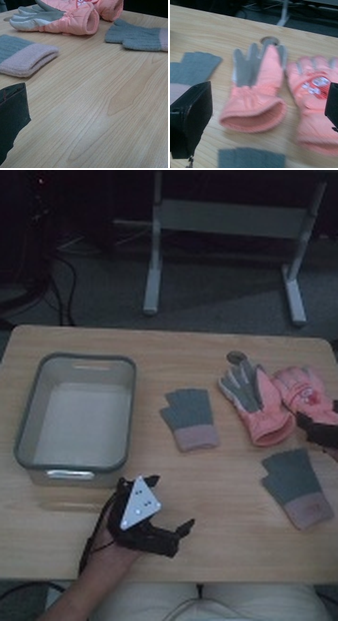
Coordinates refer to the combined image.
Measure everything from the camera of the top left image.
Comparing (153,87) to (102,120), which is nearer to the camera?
(102,120)

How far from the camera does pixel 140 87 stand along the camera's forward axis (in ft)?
0.625

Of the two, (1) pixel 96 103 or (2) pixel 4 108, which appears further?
(1) pixel 96 103

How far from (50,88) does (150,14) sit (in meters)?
0.432

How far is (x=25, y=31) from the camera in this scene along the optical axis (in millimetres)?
348

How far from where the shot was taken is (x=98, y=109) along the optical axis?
16.4 cm

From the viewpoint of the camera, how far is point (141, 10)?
0.481 meters

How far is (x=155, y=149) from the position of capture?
5.04 inches

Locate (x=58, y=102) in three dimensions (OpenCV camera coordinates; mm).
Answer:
(-29, 21, 174)

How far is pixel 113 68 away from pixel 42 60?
0.349ft

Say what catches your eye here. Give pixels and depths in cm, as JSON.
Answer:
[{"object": "pink cuff", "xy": [27, 59], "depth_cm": 21.7}]

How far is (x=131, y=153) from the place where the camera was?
127mm

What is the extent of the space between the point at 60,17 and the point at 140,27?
6.73 inches

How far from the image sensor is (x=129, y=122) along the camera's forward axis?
0.150 metres

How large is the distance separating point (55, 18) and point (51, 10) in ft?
0.133

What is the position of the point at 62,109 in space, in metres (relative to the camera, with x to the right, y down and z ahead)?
(-0.023, 0.028, 0.166)

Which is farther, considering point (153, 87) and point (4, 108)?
point (153, 87)

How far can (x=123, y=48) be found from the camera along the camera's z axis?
271 mm
